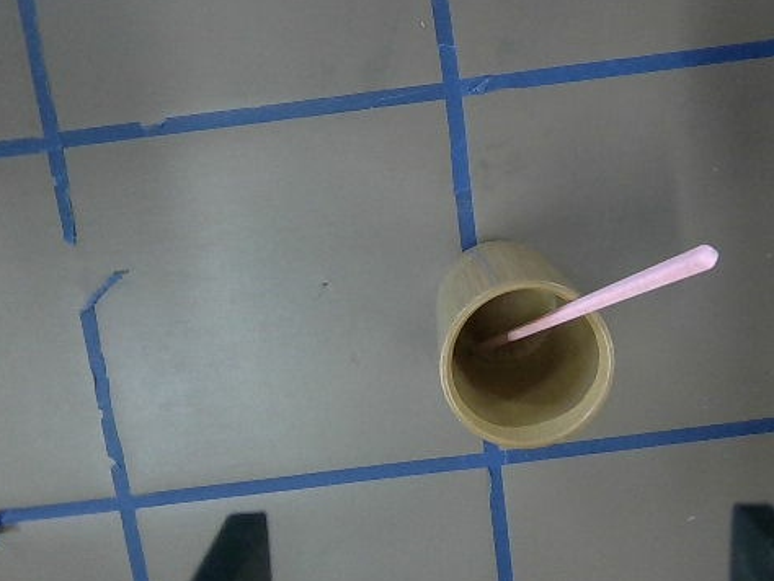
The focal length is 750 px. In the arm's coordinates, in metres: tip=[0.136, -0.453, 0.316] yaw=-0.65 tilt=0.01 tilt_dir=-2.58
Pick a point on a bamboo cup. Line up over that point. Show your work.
Bamboo cup: at (524, 366)
Going straight down, the gripper lands at: (462, 290)
Error right in the picture ≈ 0.036 m
Error up in the picture ≈ -0.042 m
Picture right, in the arm's axes = (cos(yaw), sin(yaw)) = (cos(-0.65), sin(-0.65)) = (0.796, -0.605)
Picture up, in the arm's axes = (-sin(yaw), cos(yaw)) = (0.605, 0.796)
Move = error right * picture right + error up * picture up = 0.036 * (0.796, -0.605) + (-0.042) * (0.605, 0.796) = (0.003, -0.055) m
Goal = tip + move = (0.136, -0.453) + (0.003, -0.055) = (0.139, -0.508) m
Distance to move = sqrt(0.003^2 + (-0.055)^2) = 0.055 m
Lined up to begin with (within 0.02 m)? 0.055 >= 0.02, so no
